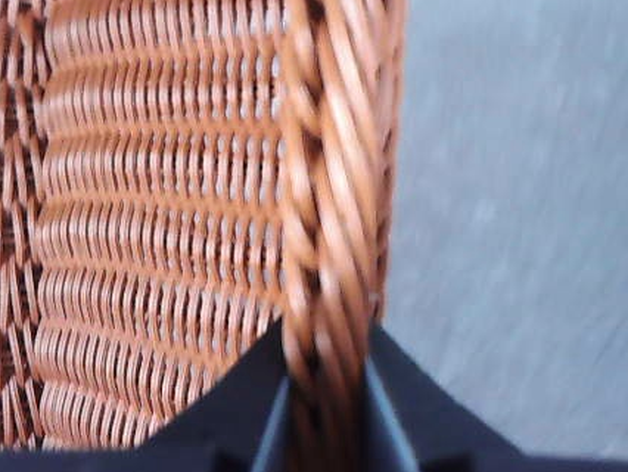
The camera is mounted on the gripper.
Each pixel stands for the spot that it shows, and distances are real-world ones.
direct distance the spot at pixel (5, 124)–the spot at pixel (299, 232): 17.9 cm
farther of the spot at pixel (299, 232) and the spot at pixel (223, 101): the spot at pixel (223, 101)
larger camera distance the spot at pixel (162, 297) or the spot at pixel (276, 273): the spot at pixel (162, 297)
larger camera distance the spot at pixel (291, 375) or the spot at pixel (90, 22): the spot at pixel (90, 22)
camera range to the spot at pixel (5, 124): 24.1 cm
